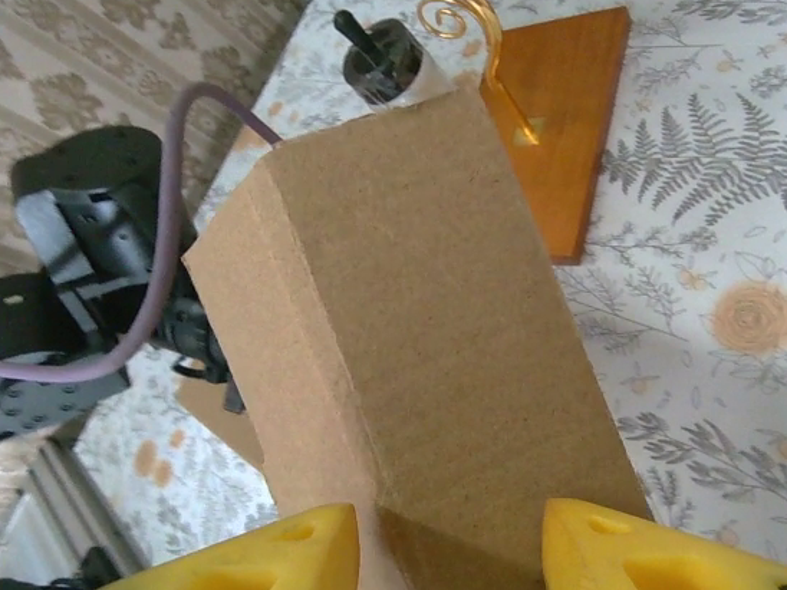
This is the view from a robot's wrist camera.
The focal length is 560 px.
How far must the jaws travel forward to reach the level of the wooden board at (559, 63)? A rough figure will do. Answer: Around 42 cm to go.
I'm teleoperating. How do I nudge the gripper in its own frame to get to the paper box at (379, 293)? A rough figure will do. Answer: It's 1 cm left, 4 cm up and 1 cm forward.
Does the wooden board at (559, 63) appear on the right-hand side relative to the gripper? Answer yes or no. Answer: yes
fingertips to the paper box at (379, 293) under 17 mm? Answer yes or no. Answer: no
